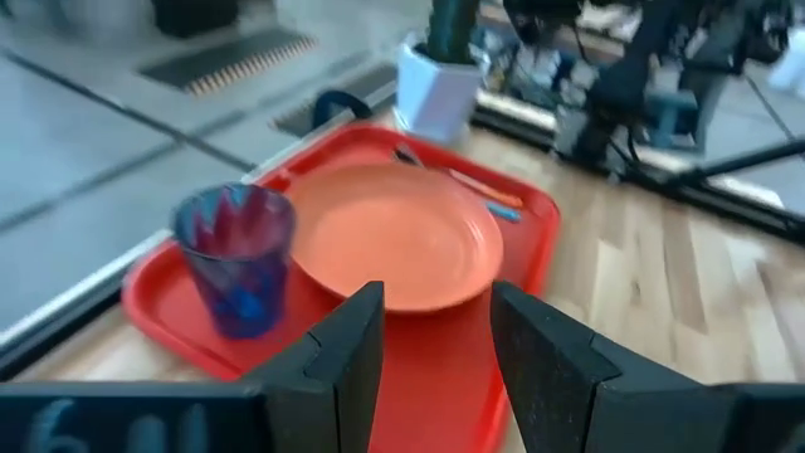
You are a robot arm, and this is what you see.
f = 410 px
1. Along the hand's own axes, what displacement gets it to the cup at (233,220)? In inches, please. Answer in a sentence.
The TCP reaches the cup at (233,220) after a tool-frame translation of 6.2 in left, 2.2 in down and 9.1 in forward.
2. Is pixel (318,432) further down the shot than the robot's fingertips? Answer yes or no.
Yes.
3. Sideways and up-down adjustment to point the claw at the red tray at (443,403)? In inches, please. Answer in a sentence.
The lateral and vertical move bringing the gripper in line with the red tray at (443,403) is 0.8 in right and 8.0 in down.
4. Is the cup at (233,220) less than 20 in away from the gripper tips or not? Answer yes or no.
yes
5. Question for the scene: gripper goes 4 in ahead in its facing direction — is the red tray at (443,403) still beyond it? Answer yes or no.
yes
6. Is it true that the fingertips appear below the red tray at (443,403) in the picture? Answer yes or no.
No.
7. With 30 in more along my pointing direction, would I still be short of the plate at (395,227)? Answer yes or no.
no
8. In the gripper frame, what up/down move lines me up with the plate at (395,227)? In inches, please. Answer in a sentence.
For the arm to point straight at the plate at (395,227), its up/down shift in the gripper's own frame is 4.4 in down.
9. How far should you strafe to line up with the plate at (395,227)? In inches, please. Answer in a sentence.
The sideways correction needed to align the end effector with the plate at (395,227) is 0.9 in left.
